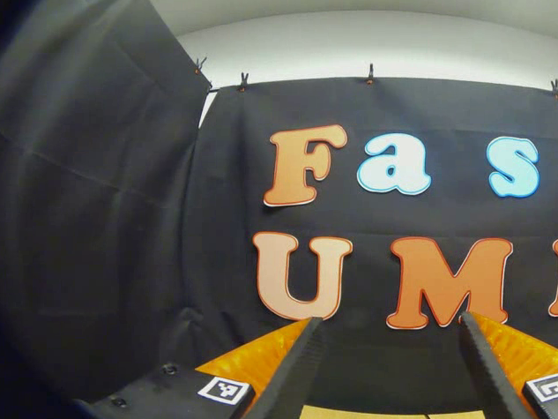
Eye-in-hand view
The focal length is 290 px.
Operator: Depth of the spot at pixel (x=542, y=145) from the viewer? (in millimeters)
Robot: 616 millimeters
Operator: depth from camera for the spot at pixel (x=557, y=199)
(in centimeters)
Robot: 54.1 centimeters
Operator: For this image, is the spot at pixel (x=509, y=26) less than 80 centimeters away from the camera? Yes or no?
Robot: No
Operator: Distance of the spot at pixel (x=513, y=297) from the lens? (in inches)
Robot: 20.7 inches
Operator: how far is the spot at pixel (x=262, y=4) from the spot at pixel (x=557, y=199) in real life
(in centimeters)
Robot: 349.0 centimeters
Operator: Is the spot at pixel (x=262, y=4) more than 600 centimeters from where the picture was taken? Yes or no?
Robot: No
